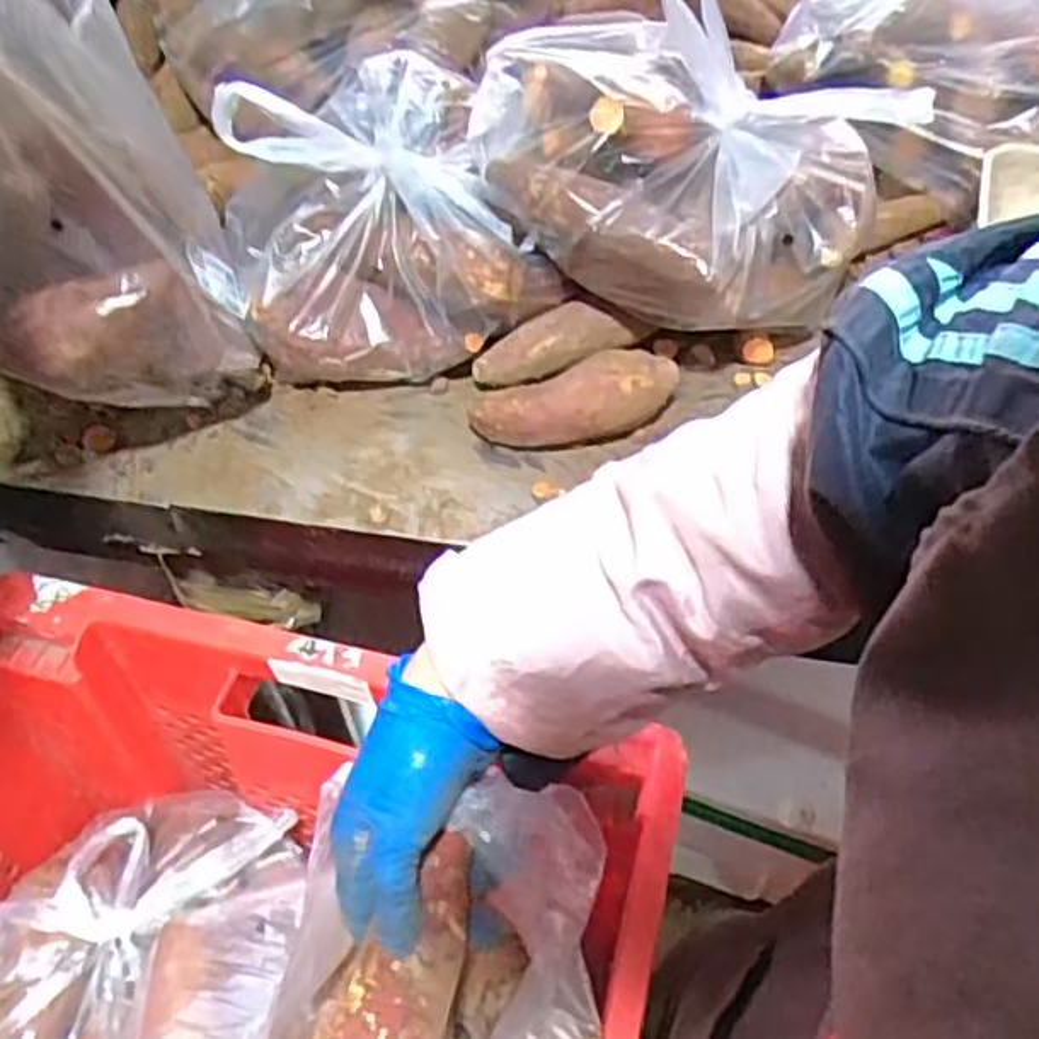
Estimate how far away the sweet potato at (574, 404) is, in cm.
65.3
